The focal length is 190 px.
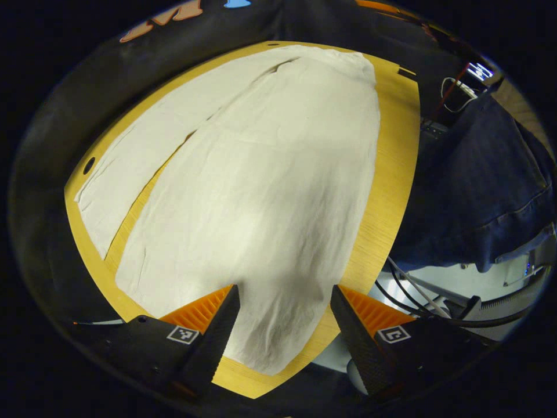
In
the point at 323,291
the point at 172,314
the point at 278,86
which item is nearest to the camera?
the point at 172,314

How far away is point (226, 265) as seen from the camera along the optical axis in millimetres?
178

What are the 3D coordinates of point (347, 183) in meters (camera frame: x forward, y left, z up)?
(0.197, -0.078, 0.033)

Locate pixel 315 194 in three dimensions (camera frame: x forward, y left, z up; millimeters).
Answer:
(196, -40, 18)

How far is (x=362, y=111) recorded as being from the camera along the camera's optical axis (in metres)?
0.235

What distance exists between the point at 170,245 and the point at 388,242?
24.9cm

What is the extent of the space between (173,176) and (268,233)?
0.532ft

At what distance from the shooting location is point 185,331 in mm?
67

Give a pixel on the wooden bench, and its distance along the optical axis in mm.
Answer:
[387, 180], 195 mm

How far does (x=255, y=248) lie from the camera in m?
0.182

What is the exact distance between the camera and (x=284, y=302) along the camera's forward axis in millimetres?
162

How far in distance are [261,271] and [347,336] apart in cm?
10.7

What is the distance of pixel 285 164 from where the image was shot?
0.212 meters

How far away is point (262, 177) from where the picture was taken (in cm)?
20.8

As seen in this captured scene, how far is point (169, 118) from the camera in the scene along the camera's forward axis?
0.270m

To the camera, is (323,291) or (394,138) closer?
(323,291)

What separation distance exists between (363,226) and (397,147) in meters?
0.145

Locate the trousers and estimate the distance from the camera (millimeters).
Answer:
(257, 191), 203 millimeters
